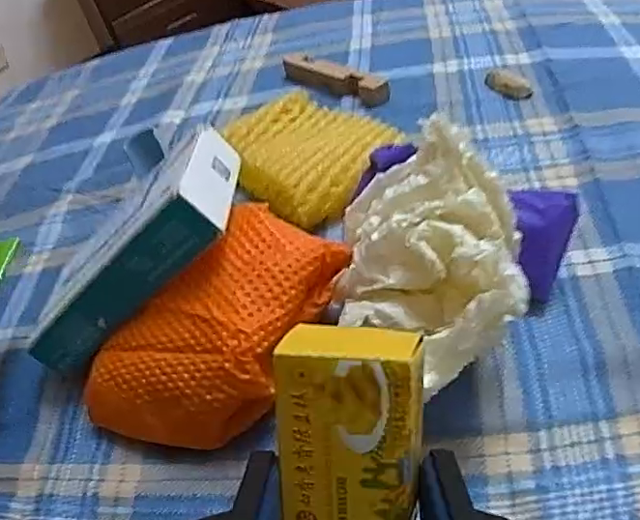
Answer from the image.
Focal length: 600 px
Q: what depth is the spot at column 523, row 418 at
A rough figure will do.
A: About 152 millimeters.
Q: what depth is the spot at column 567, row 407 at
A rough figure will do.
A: About 151 millimeters.
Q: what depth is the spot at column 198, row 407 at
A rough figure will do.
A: About 159 millimeters.
